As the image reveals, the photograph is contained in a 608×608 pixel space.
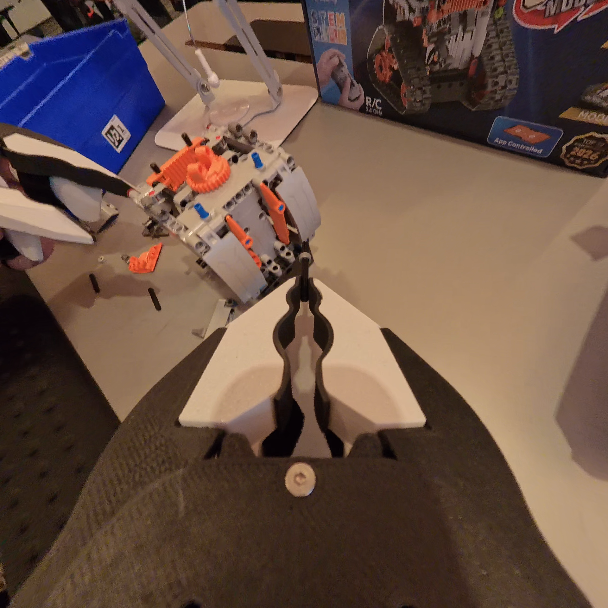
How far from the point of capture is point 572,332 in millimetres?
171

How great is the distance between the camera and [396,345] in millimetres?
88

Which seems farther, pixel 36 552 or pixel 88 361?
pixel 88 361

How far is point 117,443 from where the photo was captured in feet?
0.19

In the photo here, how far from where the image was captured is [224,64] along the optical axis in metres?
0.47

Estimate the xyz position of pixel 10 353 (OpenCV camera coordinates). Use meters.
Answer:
(-0.286, 0.048, 0.248)

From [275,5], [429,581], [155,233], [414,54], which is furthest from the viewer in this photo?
[275,5]

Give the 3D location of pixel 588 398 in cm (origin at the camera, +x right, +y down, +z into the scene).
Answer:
(17.2, 5.7, 15.4)

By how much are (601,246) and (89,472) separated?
0.41 metres

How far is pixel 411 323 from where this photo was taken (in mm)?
197

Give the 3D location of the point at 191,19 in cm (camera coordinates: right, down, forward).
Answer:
(-27.3, -68.9, 61.7)

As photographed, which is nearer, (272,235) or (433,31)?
(272,235)

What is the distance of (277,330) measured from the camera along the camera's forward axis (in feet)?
0.31

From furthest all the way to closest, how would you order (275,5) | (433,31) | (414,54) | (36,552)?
(275,5), (414,54), (433,31), (36,552)

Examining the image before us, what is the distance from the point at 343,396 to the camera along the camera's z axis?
7.0 cm

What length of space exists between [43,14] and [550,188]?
22.914 feet

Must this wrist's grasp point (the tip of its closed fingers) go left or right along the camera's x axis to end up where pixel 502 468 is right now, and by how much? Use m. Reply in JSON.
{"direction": "right", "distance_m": 0.042}

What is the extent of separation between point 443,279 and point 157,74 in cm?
68.0

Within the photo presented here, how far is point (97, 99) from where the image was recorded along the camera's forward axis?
0.34 metres

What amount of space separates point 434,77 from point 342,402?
0.31 m

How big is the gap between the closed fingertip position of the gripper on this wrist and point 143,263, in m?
0.21

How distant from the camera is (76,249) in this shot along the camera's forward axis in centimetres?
32.9

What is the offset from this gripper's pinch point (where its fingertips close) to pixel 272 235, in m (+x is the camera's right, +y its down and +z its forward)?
(-0.022, -0.031, 0.019)

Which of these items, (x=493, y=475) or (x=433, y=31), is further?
(x=433, y=31)

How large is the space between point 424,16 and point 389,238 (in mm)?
177

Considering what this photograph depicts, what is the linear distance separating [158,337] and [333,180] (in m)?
0.24

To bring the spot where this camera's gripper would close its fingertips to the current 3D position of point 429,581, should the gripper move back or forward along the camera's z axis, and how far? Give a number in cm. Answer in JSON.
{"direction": "back", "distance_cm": 11.4}
